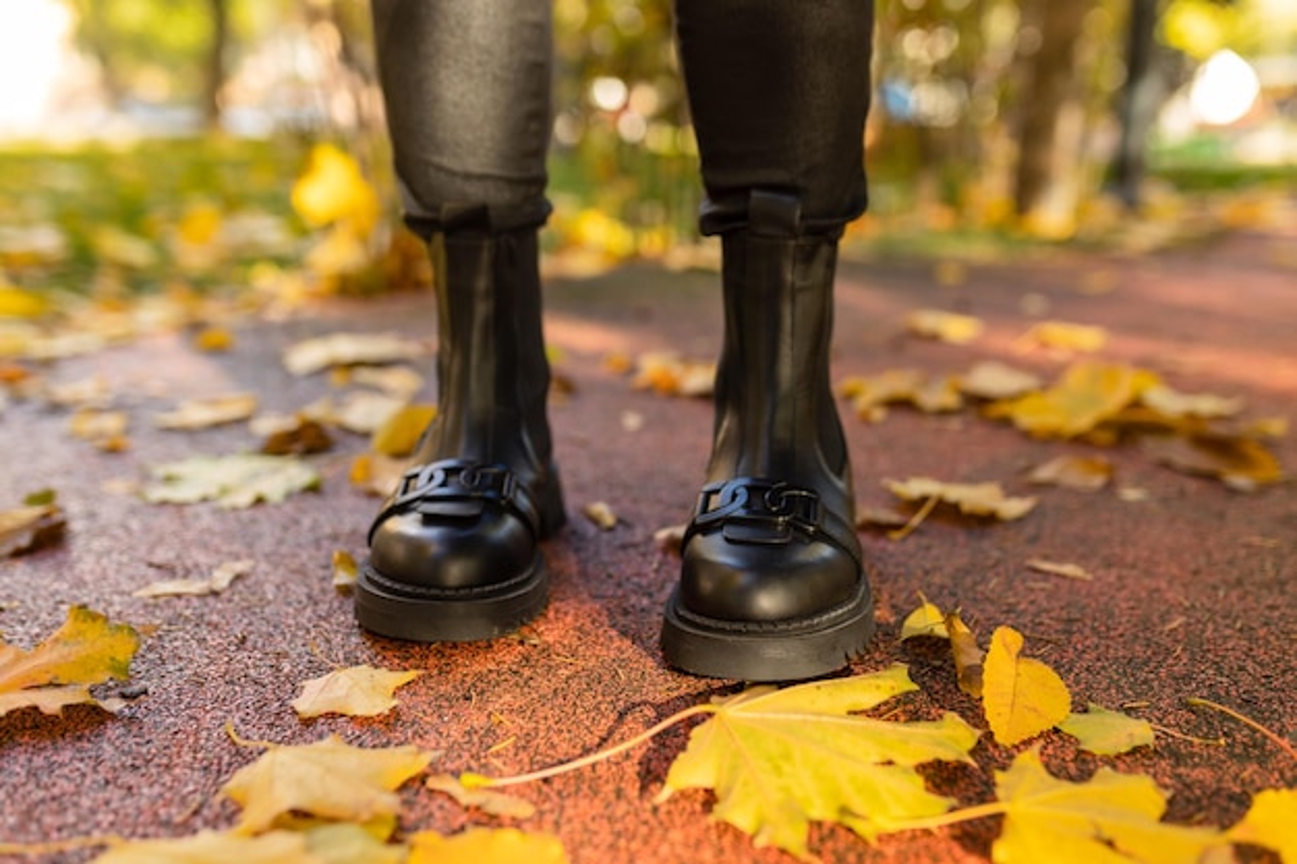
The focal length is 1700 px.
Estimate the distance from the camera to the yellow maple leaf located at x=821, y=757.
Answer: 30.8 inches
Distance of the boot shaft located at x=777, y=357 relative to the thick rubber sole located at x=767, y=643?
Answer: 6.8 inches
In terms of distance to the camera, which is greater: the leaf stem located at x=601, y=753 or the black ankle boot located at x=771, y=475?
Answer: the black ankle boot
